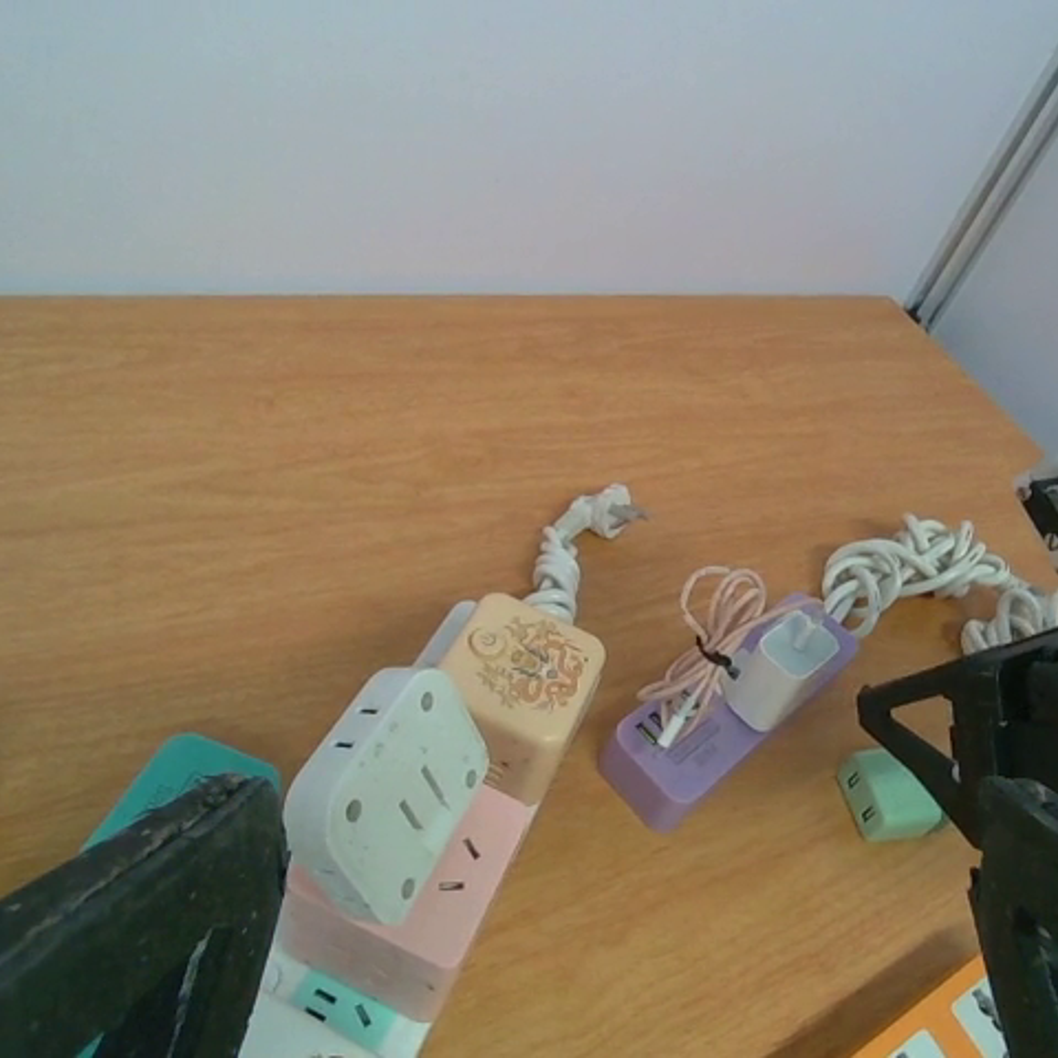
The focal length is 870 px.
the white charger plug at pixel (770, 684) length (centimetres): 5.8
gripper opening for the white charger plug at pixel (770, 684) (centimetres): 3.1
